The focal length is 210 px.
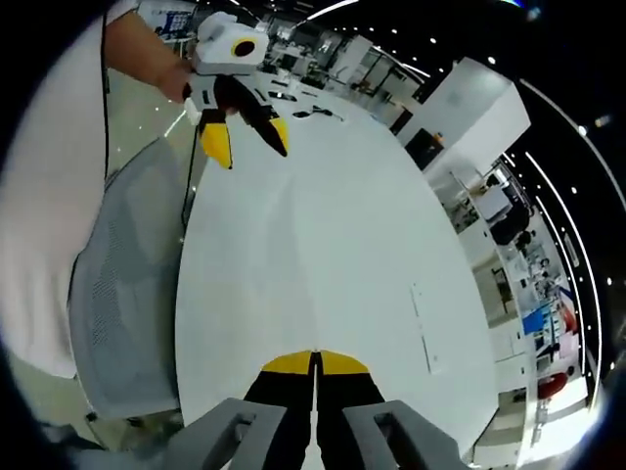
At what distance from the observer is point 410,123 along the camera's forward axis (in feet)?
8.635

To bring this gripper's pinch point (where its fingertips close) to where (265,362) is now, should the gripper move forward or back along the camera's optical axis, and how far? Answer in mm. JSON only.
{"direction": "forward", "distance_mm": 175}

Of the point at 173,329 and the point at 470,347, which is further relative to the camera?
the point at 470,347

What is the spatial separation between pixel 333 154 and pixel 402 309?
0.602 meters

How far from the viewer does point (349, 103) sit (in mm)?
1402

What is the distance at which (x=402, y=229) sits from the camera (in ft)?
2.226

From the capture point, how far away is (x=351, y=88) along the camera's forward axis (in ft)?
15.471

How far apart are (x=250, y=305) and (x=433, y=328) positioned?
20.40 inches

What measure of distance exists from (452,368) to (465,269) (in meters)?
0.531

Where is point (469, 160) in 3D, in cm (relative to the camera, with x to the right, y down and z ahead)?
(221.7, -130.5, 211.8)

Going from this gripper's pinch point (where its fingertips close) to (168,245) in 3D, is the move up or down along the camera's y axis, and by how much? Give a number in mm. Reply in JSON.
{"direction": "up", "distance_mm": 67}

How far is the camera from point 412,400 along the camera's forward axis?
0.366 meters

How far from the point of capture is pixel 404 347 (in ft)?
1.431

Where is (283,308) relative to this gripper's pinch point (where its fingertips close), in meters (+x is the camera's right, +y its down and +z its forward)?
(-0.067, 0.050, 0.238)

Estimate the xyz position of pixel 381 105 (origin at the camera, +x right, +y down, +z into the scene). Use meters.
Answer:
(2.039, -4.370, 4.802)

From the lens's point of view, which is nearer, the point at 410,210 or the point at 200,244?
the point at 200,244

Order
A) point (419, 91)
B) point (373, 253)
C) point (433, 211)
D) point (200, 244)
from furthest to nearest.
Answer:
point (419, 91) → point (433, 211) → point (373, 253) → point (200, 244)

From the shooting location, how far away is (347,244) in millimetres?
519

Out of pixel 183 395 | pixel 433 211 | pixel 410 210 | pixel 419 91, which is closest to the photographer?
pixel 183 395

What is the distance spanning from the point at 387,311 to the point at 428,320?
177mm

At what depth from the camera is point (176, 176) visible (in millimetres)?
382

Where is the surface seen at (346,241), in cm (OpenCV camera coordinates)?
(8.4, -2.5, 52.2)

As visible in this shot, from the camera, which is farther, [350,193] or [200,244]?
[350,193]

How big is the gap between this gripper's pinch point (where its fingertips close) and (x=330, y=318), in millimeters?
280

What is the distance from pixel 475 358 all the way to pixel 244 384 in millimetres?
831

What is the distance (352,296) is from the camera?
0.446 m

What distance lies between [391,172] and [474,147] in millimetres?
2360
